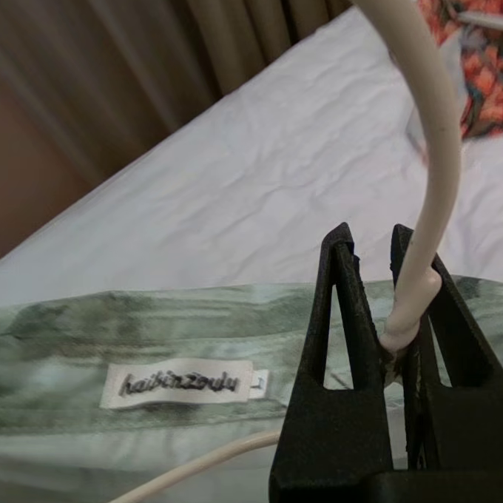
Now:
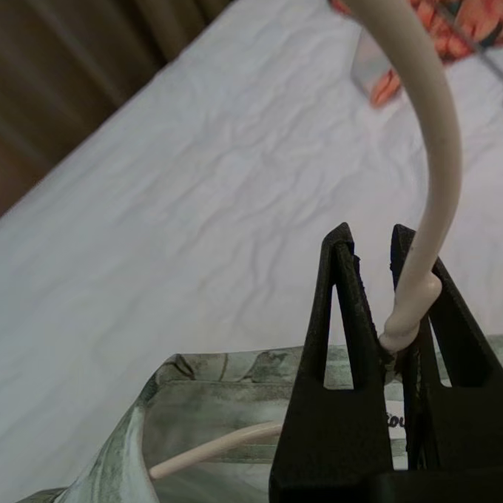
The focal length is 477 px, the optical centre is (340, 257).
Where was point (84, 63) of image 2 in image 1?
[141, 80]
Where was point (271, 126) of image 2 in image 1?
[321, 171]
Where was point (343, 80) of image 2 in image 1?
[398, 134]
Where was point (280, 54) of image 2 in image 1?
[338, 100]
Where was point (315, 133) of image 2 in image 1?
[365, 183]
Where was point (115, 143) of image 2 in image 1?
[167, 166]
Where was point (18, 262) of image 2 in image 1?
[58, 272]
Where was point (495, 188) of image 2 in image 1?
out of view
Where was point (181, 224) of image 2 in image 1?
[223, 256]
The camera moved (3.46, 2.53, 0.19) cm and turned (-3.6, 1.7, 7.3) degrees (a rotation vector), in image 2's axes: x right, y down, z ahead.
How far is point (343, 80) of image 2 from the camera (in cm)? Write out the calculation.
Same point in image 1: (398, 134)
Lens distortion: small
Corrected for the turn = (398, 134) rotated by (3.6, -1.7, -7.3) degrees = (366, 96)
Shift in x = 366 − 343 = 23 px
Pixels from centre = 366 − 340 = 26 px
Depth = (focal length × move right − pixels from centre × move ahead) / shift = (477 × 3.46 − 26 × 0.19) / 23 = (1650.42 − 4.94) / 23 = 1645.48 / 23 = 71.5 cm
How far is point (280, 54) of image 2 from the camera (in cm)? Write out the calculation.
Same point in image 1: (338, 100)
Lens distortion: small
Corrected for the turn = (338, 100) rotated by (3.6, -1.7, -7.3) degrees = (301, 68)
Shift in x = 301 − 280 = 21 px
Pixels from centre = 301 − 340 = -39 px
Depth = (focal length × move right − pixels from centre × move ahead) / shift = (477 × 3.46 − (-39) × 0.19) / 21 = (1650.42 − (-7.41)) / 21 = 1657.83 / 21 = 78.9 cm
